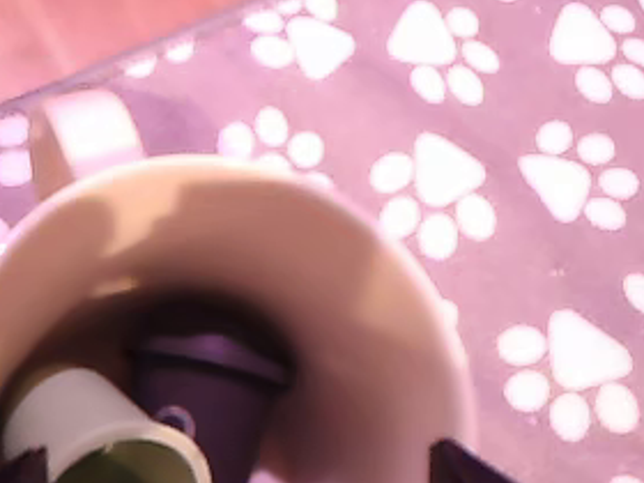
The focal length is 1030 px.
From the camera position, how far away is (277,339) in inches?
8.25

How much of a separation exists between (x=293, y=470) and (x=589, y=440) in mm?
76

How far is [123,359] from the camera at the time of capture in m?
0.213

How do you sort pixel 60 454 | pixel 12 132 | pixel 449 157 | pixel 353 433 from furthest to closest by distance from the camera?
pixel 449 157
pixel 12 132
pixel 353 433
pixel 60 454

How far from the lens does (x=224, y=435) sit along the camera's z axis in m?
0.199

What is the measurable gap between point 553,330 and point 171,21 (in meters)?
0.126

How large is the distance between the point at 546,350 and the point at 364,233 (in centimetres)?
10.6

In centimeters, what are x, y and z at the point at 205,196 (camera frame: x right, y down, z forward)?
(-2.0, -0.8, 17.5)

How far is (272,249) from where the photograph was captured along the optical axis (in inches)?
7.37

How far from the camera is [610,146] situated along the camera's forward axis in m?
0.294

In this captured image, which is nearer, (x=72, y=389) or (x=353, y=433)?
(x=72, y=389)

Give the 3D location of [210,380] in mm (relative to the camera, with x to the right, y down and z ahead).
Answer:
(-21, 27, 199)

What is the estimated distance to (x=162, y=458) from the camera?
177 millimetres

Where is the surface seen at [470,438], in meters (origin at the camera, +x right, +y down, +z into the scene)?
(0.022, 0.030, 0.163)

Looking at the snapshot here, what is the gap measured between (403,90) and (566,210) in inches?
2.08

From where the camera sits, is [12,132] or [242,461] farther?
[12,132]

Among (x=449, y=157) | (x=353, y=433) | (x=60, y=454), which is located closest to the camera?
(x=60, y=454)

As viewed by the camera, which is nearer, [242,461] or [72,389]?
[72,389]

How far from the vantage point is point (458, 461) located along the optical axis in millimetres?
123

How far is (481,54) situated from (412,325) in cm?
14.1

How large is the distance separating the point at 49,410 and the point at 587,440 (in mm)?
138

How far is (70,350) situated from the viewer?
0.208 meters

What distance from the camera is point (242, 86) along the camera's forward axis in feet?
0.881
